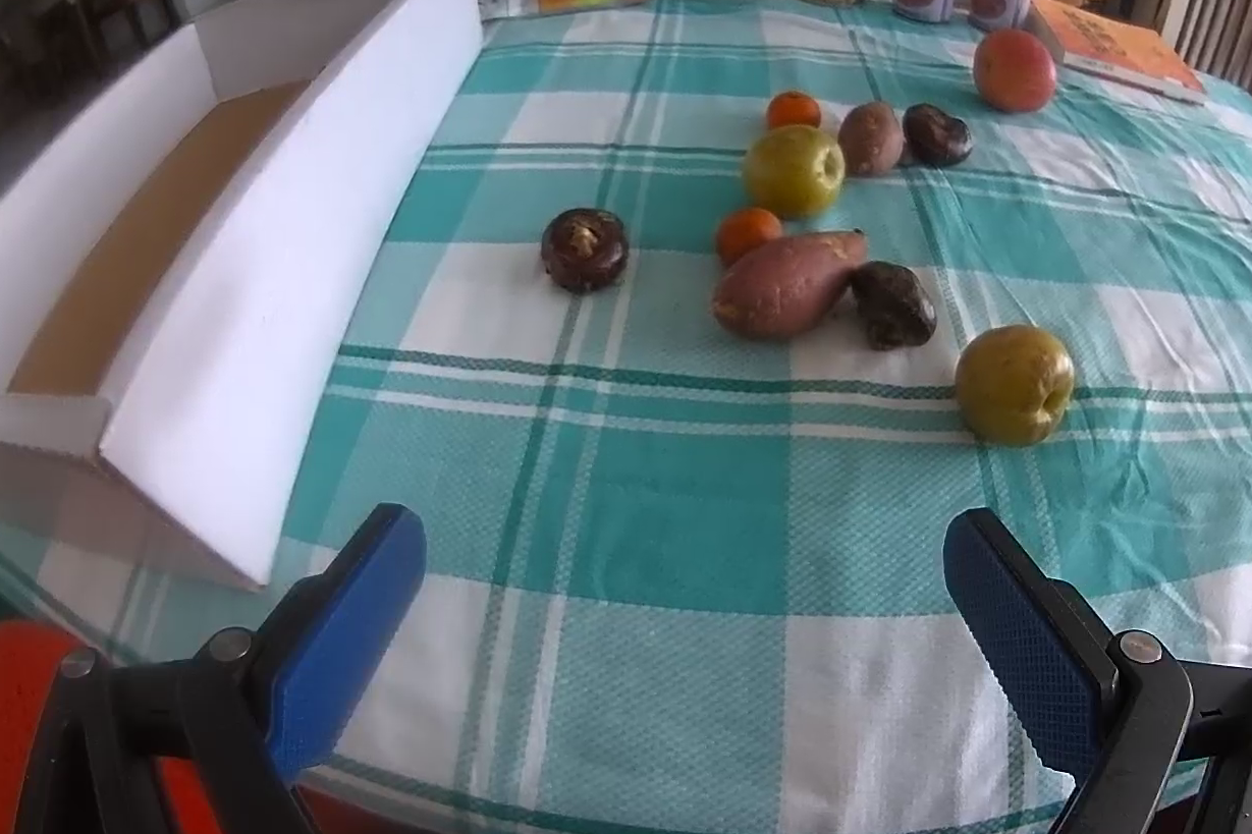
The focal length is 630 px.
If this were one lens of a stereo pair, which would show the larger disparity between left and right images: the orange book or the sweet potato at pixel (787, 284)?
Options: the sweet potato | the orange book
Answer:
the sweet potato
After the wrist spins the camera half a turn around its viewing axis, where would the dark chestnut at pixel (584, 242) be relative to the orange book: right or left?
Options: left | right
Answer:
right
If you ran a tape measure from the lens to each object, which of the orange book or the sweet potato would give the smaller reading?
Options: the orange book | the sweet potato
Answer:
the sweet potato
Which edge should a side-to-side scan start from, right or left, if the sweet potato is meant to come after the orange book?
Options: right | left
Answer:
right
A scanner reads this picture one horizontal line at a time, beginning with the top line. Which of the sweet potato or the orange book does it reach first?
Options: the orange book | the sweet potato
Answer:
the orange book
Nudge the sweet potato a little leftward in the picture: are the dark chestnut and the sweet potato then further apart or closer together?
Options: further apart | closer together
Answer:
closer together
